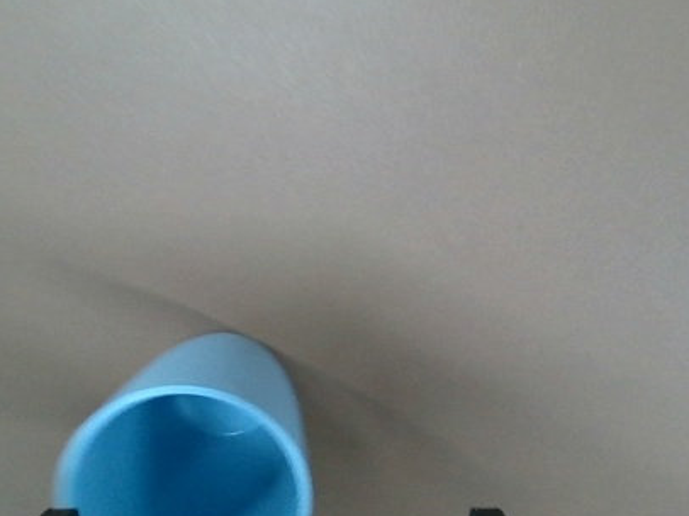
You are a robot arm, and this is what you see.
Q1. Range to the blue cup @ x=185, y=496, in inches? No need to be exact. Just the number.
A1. 10

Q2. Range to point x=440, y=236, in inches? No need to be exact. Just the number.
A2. 11

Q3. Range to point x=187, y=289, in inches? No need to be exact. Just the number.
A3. 11

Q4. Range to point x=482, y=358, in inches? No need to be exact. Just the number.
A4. 12

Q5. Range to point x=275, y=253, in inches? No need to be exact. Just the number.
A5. 11

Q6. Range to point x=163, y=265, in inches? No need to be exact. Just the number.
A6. 11

